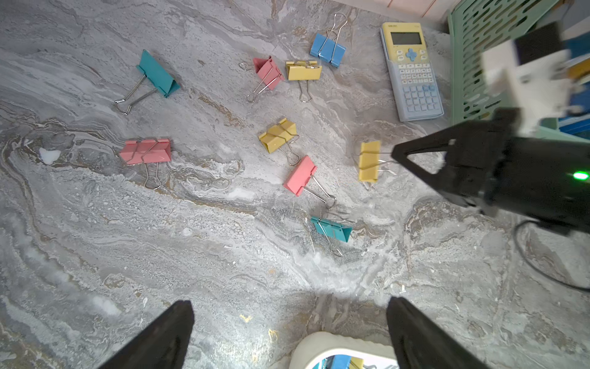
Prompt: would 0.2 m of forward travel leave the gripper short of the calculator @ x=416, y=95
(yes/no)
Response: Yes

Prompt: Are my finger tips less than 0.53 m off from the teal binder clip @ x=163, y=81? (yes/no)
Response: Yes

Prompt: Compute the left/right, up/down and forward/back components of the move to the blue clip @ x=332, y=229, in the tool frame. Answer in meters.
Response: Right 0.055 m; down 0.074 m; forward 0.149 m

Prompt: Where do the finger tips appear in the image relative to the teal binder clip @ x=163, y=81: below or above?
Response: Below

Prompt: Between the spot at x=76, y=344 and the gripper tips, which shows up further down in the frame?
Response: The spot at x=76, y=344

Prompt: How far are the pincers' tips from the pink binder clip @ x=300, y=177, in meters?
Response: 0.203 m

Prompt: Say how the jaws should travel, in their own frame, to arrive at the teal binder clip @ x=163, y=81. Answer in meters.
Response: Left 0.166 m; up 0.084 m; forward 0.239 m

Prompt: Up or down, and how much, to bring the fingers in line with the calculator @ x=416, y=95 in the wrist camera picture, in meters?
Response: Up 0.063 m

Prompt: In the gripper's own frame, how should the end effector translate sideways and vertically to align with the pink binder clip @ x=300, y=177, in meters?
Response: Right 0.014 m; down 0.029 m

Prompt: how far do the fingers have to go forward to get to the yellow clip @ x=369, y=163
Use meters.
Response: 0.219 m

